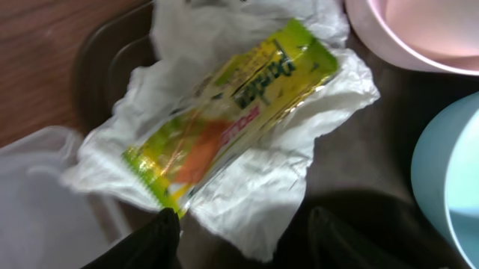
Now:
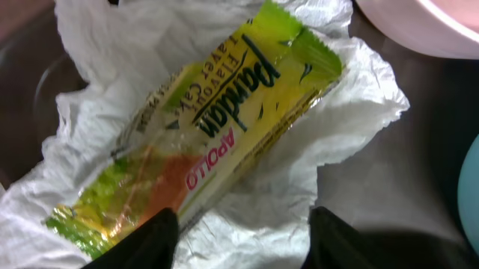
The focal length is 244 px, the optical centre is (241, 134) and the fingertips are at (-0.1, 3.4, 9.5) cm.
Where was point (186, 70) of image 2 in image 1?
[233, 59]
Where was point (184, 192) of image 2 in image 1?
[218, 147]
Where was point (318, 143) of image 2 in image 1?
[318, 116]
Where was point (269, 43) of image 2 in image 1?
[291, 46]
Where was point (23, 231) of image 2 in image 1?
[98, 164]
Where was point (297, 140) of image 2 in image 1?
[303, 114]
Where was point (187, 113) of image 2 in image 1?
[229, 89]
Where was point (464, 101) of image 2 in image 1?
[420, 102]
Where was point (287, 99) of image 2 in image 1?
[299, 84]
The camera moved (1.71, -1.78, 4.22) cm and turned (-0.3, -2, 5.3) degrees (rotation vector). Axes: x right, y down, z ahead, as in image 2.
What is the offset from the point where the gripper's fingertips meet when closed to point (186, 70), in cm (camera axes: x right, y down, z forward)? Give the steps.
Same point in image 1: (233, 59)
Lens distortion: small
With the camera's turn undone = (233, 59) rotated by (0.3, 2, -5.3) degrees = (235, 58)
Shift in x = 235 - 186 = 49 px
Pixels from centre = 235 - 241 = -6 px
Depth = (focal length * move right - pixels from centre * move ahead) / shift = (244 * 1.71 - (-6) * 4.22) / 49 = (417.24 - (-25.32)) / 49 = 442.56 / 49 = 9.0 cm
Right of the camera = (x - centre x) * depth / focal length = (186 - 241) * 9.0 / 244 = -2.0 cm
Down from the camera = (y - centre y) * depth / focal length = (70 - 134) * 9.0 / 244 = -2.4 cm
From the fingertips = (right, down, depth) - fingertips = (-2.0, -2.4, 9.0) - (-0.1, 3.4, 9.5) = (-1.9, -5.8, -0.5) cm
Between the fingers? no
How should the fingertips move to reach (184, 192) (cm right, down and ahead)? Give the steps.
Same point in image 1: (218, 147)
Lens distortion: small
With the camera's turn undone = (218, 147) rotated by (0.3, 2, -5.3) degrees = (228, 147)
Shift in y = 147 - 192 = -45 px
Pixels from centre = 147 - 134 = 13 px
Depth = (focal length * move down - pixels from centre * move ahead) / shift = (244 * (-1.78) - 13 * 4.22) / (-45) = (-434.32 - 54.86) / (-45) = -489.18 / (-45) = 10.9 cm
Right of the camera = (x - centre x) * depth / focal length = (184 - 241) * 10.9 / 244 = -2.5 cm
Down from the camera = (y - centre y) * depth / focal length = (192 - 134) * 10.9 / 244 = 2.6 cm
From the fingertips = (right, down, depth) - fingertips = (-2.5, 2.6, 10.9) - (-0.1, 3.4, 9.5) = (-2.4, -0.8, 1.4) cm
Between the fingers? no
